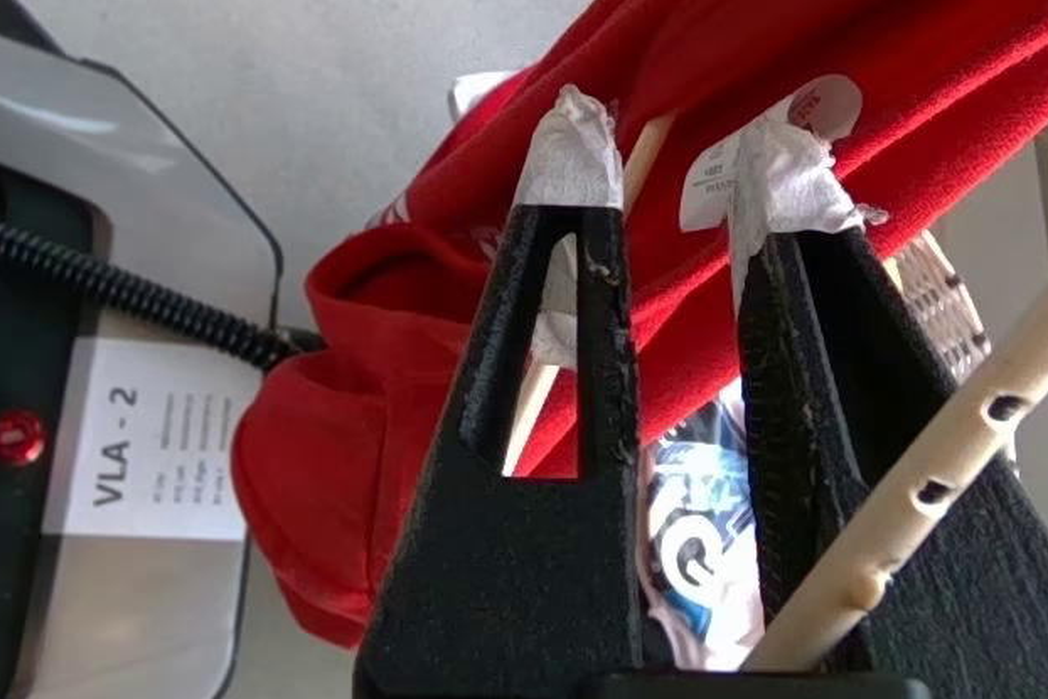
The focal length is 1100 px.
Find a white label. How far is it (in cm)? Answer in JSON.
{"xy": [147, 430], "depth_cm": 58.5}
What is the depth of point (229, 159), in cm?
91.5
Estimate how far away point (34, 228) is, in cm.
60.7
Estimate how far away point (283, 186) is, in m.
0.92
